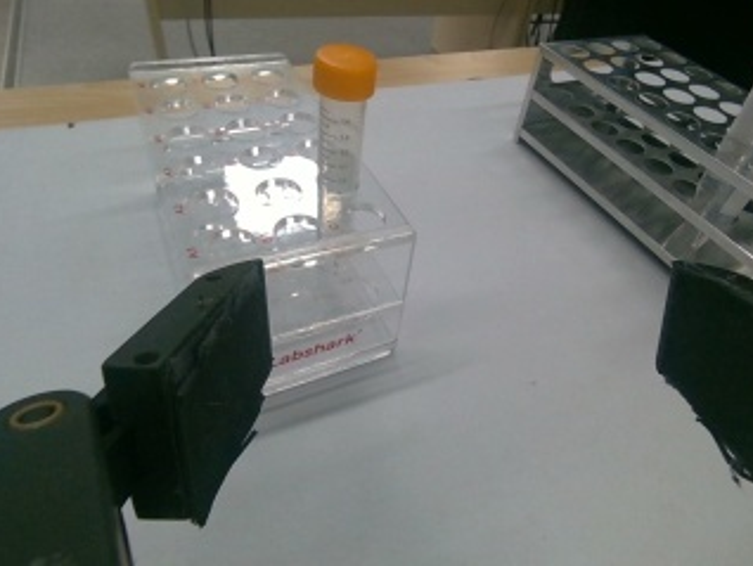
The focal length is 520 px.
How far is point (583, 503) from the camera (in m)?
0.198
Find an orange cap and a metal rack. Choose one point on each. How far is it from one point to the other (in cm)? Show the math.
Orange cap: at (344, 62), depth ≈ 16.6 cm
Metal rack: at (631, 110), depth ≈ 29.5 cm
Gap in the image plane ≈ 15.1 cm
Depth gap = 29.5 - 16.6 = 12.9 cm
Straight-line distance = √(gap in the image plane² + depth gap²) = √(15.1² + 12.9²) = 19.9 cm
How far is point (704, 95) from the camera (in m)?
0.312
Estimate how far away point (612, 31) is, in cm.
136.6
